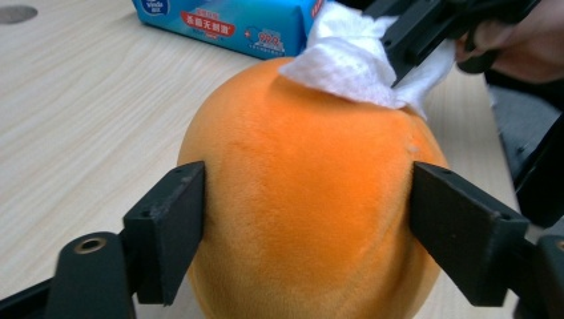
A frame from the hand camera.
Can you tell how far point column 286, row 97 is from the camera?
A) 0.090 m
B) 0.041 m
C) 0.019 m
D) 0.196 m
A
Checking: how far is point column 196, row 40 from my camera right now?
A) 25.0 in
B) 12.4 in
B
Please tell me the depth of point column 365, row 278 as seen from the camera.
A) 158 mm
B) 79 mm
B
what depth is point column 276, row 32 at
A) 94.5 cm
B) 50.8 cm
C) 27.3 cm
C
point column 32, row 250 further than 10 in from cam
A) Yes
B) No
B
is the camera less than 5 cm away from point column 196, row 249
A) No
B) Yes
A
